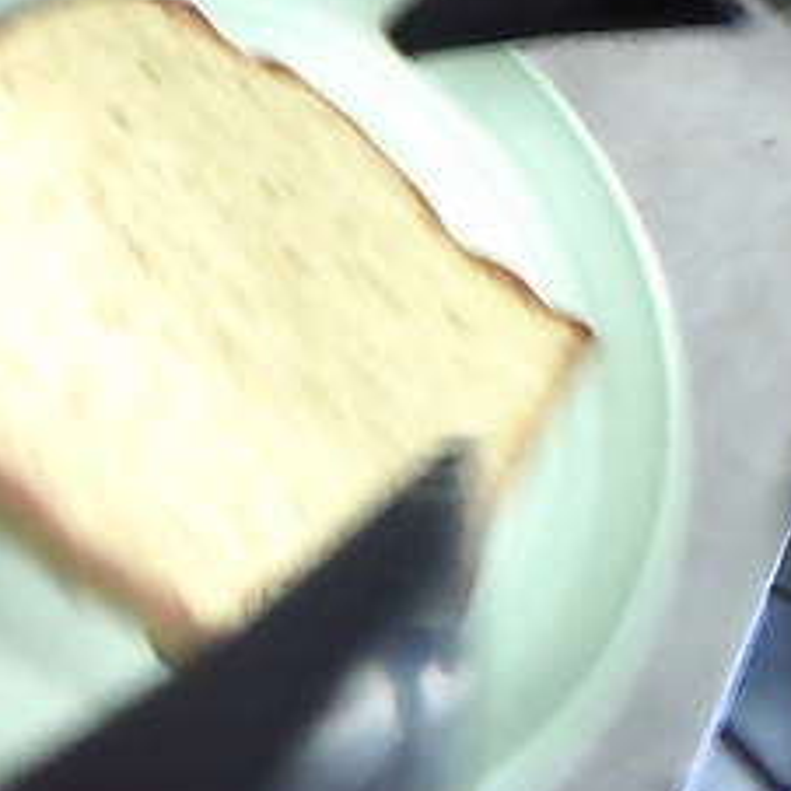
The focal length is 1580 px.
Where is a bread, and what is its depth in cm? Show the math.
Location: (145, 299)
Opposite edges: (0, 523), (348, 124)
Size in the image = sqrt((348 - 0)**2 + (523 - 124)**2) = 529 px
Actual size ~ 9.4 cm
Distance from the camera = focal length * actual size / size in the image = 1580 * 9.4 / 529 = 28.1 cm
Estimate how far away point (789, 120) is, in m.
0.642
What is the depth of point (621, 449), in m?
0.349
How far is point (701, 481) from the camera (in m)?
0.534
